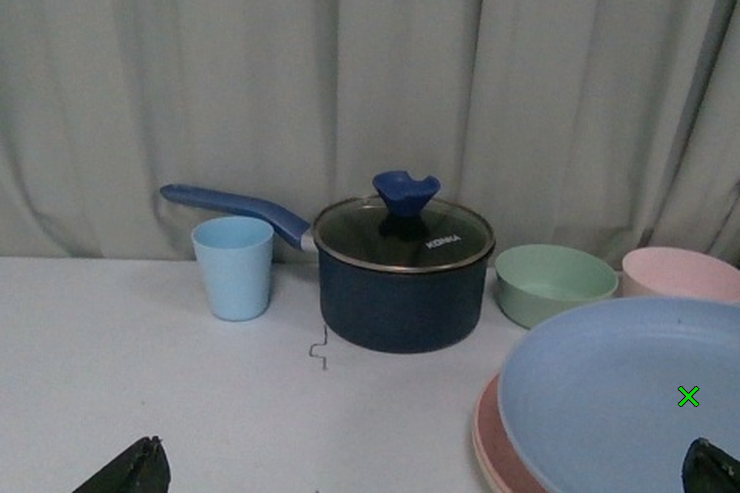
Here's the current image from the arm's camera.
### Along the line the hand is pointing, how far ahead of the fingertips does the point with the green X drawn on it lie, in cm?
About 30.1 centimetres.

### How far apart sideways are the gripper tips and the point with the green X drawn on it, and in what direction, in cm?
Right 24.4 centimetres.

